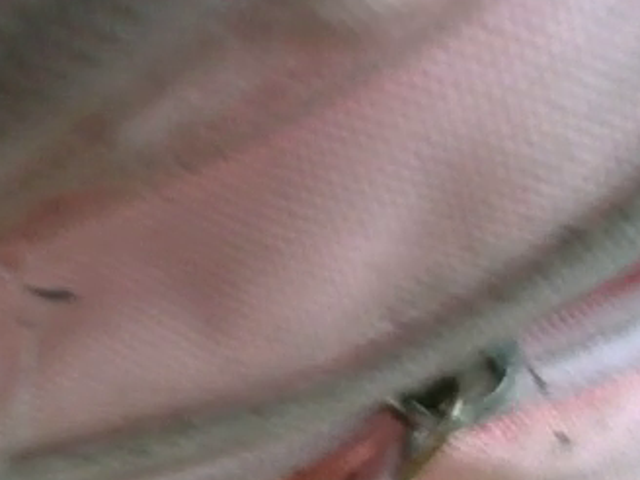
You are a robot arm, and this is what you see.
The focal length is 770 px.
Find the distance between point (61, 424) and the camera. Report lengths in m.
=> 0.071
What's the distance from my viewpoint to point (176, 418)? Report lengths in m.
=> 0.071
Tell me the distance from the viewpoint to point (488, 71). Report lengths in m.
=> 0.058
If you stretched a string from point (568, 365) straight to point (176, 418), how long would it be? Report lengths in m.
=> 0.042
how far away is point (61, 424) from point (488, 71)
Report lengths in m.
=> 0.049
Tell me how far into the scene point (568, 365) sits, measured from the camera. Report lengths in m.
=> 0.083
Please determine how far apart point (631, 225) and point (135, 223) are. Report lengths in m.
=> 0.041
